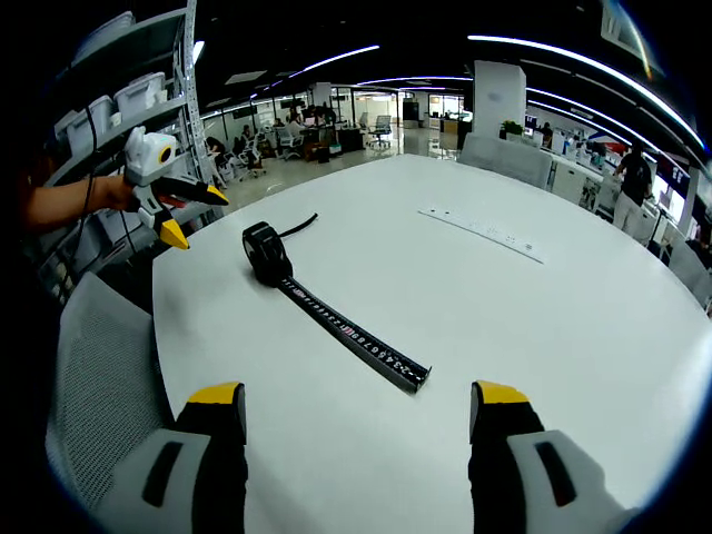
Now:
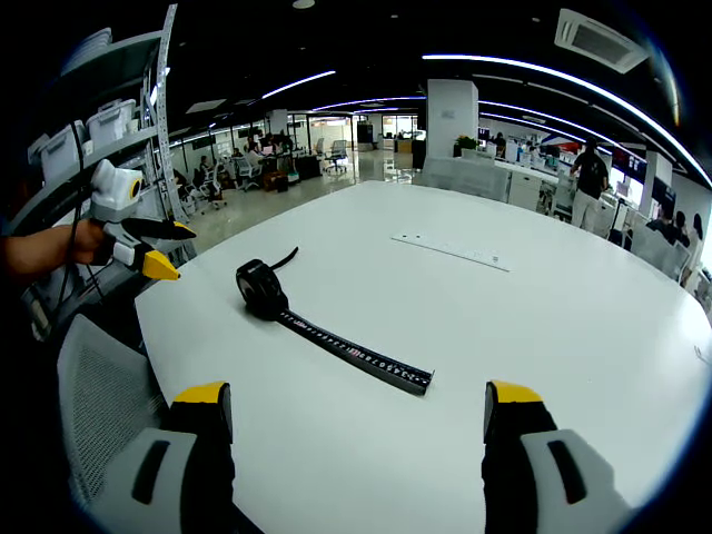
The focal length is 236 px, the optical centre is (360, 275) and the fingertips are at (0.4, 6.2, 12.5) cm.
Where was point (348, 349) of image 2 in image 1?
[342, 327]
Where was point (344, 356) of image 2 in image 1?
[336, 333]
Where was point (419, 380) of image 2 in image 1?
[413, 375]
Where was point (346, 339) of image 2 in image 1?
[342, 315]
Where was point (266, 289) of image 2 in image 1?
[267, 253]
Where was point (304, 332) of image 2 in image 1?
[301, 302]
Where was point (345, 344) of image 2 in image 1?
[340, 320]
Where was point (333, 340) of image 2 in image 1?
[328, 315]
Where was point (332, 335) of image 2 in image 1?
[328, 308]
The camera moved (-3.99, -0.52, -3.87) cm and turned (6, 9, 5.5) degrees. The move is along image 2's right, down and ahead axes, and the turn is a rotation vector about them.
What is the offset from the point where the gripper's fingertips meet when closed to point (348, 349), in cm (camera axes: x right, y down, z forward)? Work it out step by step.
Match in image 1: (342, 327)
Lens distortion: small
With the camera's turn undone = (342, 327) rotated by (-6, -9, -5.5) degrees = (309, 359)
Parallax in x = 309 − 348 = -39 px
Pixels from centre = 309 − 360 = -51 px
Depth = (focal length × move right − pixels from centre × move ahead) ÷ parallax = (236 × (-3.99) − (-51) × (-3.87)) ÷ (-39) = (-941.64 − 197.37) ÷ (-39) = -1139.01 ÷ (-39) = 29.2 cm
Right of the camera ≈ -1.4 cm
Down from the camera ≈ 9.6 cm
Offset = (right, down, depth) − fingertips = (-1.4, 9.6, 29.2) − (0.4, 6.2, 12.5) = (-1.8, 3.4, 16.7) cm
If I closed now, would that point be between the fingertips? no
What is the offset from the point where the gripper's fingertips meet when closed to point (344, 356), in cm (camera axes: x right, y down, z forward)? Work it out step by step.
Match in image 1: (336, 333)
Lens distortion: small
With the camera's turn undone = (336, 333) rotated by (-6, -9, -5.5) degrees = (304, 366)
Parallax in x = 304 − 344 = -40 px
Pixels from centre = 304 − 360 = -56 px
Depth = (focal length × move right − pixels from centre × move ahead) ÷ parallax = (236 × (-3.99) − (-56) × (-3.87)) ÷ (-40) = (-941.64 − 216.72) ÷ (-40) = -1158.36 ÷ (-40) = 29.0 cm
Right of the camera ≈ -2.0 cm
Down from the camera ≈ 10.4 cm
Offset = (right, down, depth) − fingertips = (-2.0, 10.4, 29.0) − (0.4, 6.2, 12.5) = (-2.4, 4.2, 16.5) cm
If I closed now, would that point be between the fingertips? no
